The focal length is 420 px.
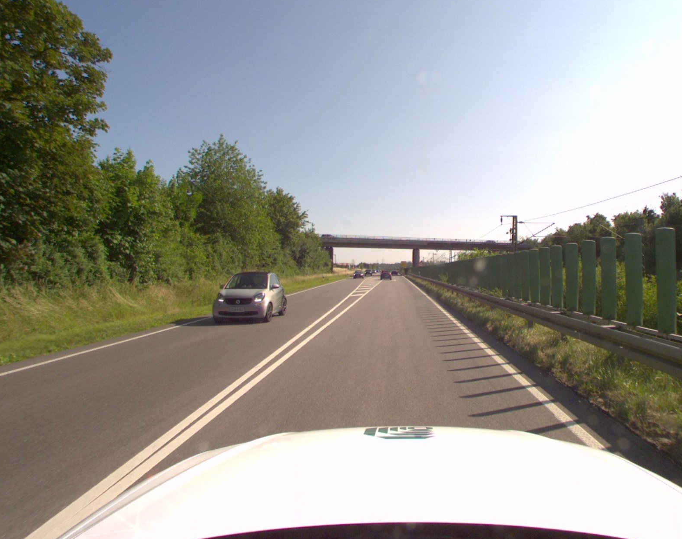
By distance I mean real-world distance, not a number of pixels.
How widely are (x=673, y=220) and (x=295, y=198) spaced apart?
46331 millimetres

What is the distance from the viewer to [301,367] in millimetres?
6887

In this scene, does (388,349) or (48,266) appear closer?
(388,349)

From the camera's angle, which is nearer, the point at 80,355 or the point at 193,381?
the point at 193,381

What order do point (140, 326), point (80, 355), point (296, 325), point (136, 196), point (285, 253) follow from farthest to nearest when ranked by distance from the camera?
point (285, 253) > point (136, 196) > point (140, 326) > point (296, 325) > point (80, 355)

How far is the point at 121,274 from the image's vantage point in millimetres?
17718

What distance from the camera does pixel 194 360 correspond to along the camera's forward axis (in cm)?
789

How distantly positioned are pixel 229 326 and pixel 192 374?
575 cm

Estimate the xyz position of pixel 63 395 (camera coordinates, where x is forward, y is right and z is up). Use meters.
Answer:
(5.88, -3.47, -1.58)

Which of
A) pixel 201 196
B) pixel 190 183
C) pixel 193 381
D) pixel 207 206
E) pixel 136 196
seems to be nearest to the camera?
pixel 193 381

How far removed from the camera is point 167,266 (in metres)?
20.9

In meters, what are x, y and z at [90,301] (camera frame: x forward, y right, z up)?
(14.93, -8.03, -1.03)

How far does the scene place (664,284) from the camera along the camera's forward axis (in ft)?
14.5

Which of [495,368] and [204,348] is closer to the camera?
[495,368]

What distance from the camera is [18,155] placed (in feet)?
39.5

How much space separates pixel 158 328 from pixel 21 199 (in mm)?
6316

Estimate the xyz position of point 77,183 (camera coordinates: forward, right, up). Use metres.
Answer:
(13.84, -7.79, 2.58)

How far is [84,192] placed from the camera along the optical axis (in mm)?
13644

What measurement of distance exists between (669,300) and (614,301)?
4.33 feet

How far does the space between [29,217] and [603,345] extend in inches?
582

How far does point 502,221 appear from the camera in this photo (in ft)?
137

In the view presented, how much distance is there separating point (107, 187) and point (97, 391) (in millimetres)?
12456

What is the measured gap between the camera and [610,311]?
571 cm
